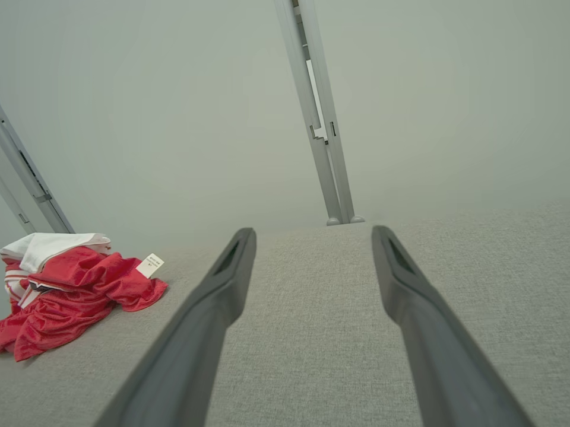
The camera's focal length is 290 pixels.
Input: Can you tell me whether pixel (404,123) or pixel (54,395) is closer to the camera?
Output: Pixel (54,395).
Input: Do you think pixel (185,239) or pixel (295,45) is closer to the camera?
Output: Pixel (295,45).
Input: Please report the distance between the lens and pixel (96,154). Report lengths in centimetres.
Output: 96.7 cm.
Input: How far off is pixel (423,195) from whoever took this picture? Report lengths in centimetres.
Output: 73.0 cm.
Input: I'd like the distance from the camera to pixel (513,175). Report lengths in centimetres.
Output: 64.9 cm.
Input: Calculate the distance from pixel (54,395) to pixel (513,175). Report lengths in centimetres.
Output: 90.4 cm.
